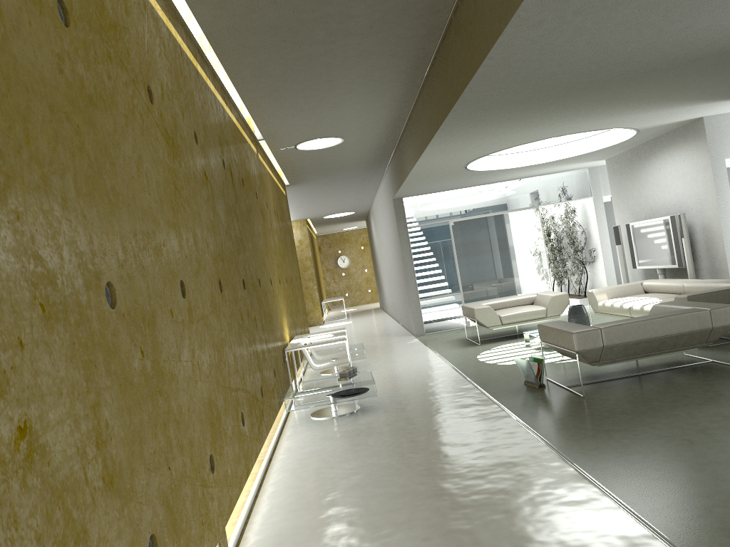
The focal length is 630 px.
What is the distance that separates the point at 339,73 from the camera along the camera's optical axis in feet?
19.9

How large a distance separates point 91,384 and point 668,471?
310 centimetres

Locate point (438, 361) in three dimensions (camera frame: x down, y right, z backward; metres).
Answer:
(1.22, 1.01, -8.75)

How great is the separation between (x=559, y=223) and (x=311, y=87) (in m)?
8.84

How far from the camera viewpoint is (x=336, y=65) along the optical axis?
5793 mm

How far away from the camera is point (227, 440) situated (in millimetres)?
3634

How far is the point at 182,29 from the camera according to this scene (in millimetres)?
4352

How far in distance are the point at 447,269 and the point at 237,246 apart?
7.61 m

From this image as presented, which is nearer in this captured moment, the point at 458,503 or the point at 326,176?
the point at 458,503

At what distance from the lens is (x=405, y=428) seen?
5.44 metres

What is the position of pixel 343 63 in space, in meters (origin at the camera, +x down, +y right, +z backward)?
(-1.92, -0.19, -5.79)

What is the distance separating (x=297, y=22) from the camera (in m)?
4.70

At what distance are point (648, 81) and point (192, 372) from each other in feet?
16.3

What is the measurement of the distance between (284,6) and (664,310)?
4549 millimetres

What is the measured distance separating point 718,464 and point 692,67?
367 cm

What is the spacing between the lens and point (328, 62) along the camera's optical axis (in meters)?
5.68

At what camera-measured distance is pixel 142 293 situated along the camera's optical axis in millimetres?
2552

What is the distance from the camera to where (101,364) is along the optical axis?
6.65ft

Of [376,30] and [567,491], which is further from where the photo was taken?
[376,30]

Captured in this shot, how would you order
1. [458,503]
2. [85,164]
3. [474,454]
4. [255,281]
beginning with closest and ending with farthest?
[85,164] < [458,503] < [474,454] < [255,281]

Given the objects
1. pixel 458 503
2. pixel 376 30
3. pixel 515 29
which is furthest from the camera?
pixel 376 30

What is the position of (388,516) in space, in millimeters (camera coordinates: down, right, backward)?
(1374, 131, -3579)

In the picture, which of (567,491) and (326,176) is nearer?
(567,491)
